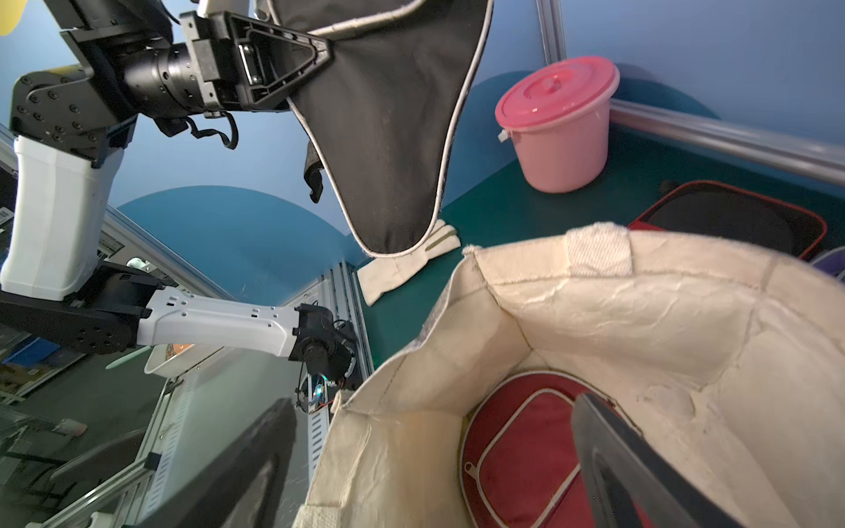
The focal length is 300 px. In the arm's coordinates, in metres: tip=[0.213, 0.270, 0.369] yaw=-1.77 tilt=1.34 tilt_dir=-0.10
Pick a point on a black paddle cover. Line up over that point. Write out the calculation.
Black paddle cover: pixel (393, 137)
Going straight down, the gripper lands: below the image
Offset right in the image: about -0.022 m
Offset up in the image: about 0.209 m
Image right, in the arm's axes = (cos(yaw), sin(yaw)) = (cos(-1.77), sin(-1.77)) = (-0.198, -0.980)
Image up, in the arm's axes = (-sin(yaw), cos(yaw)) = (0.980, -0.198)
Move = offset right * image right + offset up * image up = -0.022 * (-0.198, -0.980) + 0.209 * (0.980, -0.198) = (0.209, -0.020) m
New position = tip + move = (0.213, 0.270) + (0.209, -0.020) = (0.422, 0.250) m
Length of the move = sqrt(0.209^2 + (-0.020)^2) = 0.210 m
Lined up before moving (within 0.02 m)? 0.210 >= 0.02, so no
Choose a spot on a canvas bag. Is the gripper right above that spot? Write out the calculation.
Canvas bag: pixel (594, 311)
Going straight down, the gripper lands: below the image
Offset right in the image: about 0.090 m
Offset up in the image: about 0.109 m
Image right, in the arm's axes = (cos(yaw), sin(yaw)) = (cos(-1.77), sin(-1.77)) = (-0.198, -0.980)
Image up, in the arm's axes = (-sin(yaw), cos(yaw)) = (0.980, -0.198)
Move = offset right * image right + offset up * image up = 0.090 * (-0.198, -0.980) + 0.109 * (0.980, -0.198) = (0.089, -0.110) m
New position = tip + move = (0.213, 0.270) + (0.089, -0.110) = (0.302, 0.160) m
Length of the move = sqrt(0.089^2 + (-0.110)^2) = 0.141 m
Lined up (within 0.02 m)? 0.141 >= 0.02, so no
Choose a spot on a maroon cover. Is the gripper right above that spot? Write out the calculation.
Maroon cover: pixel (516, 447)
Going straight down, the gripper lands: below the image
Offset right in the image: about -0.015 m
Offset up in the image: about 0.090 m
Image right, in the arm's axes = (cos(yaw), sin(yaw)) = (cos(-1.77), sin(-1.77)) = (-0.198, -0.980)
Image up, in the arm's axes = (-sin(yaw), cos(yaw)) = (0.980, -0.198)
Move = offset right * image right + offset up * image up = -0.015 * (-0.198, -0.980) + 0.090 * (0.980, -0.198) = (0.091, -0.003) m
New position = tip + move = (0.213, 0.270) + (0.091, -0.003) = (0.304, 0.267) m
Length of the move = sqrt(0.091^2 + (-0.003)^2) = 0.091 m
Lined up (within 0.02 m)? 0.091 >= 0.02, so no
